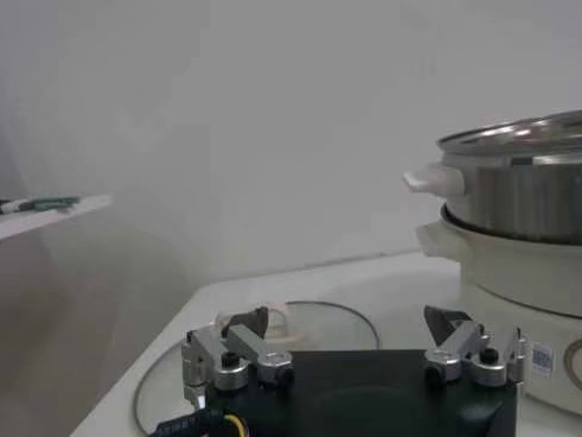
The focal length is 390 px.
The depth of the spot at <531, 253> is 26.8 centimeters.
The depth of the spot at <277, 187> is 72.9 centimeters.
The depth of the spot at <166, 153> is 73.9 centimeters.
The depth of the spot at <74, 122> is 74.4 centimeters.
